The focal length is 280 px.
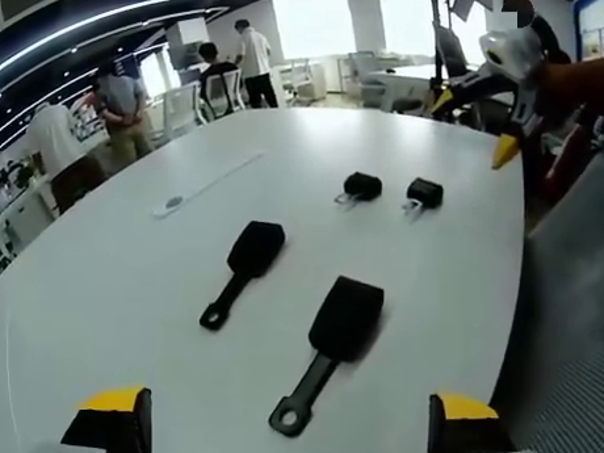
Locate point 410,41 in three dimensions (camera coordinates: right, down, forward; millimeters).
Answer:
(1728, -3003, 3492)

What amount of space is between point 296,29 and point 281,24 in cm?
29.3

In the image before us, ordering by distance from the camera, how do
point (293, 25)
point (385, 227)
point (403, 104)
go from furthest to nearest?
point (293, 25) → point (403, 104) → point (385, 227)

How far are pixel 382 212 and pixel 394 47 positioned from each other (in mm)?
4570

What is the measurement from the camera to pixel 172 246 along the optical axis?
1.325 feet

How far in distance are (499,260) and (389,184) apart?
0.739 feet

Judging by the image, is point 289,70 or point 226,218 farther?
point 289,70

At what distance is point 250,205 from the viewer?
461 mm

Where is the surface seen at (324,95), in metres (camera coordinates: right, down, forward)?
(0.402, -2.233, 4.345)

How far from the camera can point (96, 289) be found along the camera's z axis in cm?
35.0

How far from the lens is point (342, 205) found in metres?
0.421

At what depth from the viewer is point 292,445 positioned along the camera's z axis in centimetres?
17.0

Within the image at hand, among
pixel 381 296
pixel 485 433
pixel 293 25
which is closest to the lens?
pixel 485 433

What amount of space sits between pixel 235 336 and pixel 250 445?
0.376 ft

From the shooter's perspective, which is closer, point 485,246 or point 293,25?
point 485,246

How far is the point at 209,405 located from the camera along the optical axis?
0.203 meters

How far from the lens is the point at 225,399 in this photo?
207mm

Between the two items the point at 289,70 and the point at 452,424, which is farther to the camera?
the point at 289,70

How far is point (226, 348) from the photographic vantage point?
0.251 meters

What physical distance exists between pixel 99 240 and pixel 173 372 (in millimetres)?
395

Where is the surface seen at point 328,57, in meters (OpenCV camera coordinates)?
(0.484, -2.917, 4.129)

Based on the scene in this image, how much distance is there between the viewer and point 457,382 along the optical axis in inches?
7.41

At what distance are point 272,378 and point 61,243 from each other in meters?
0.660
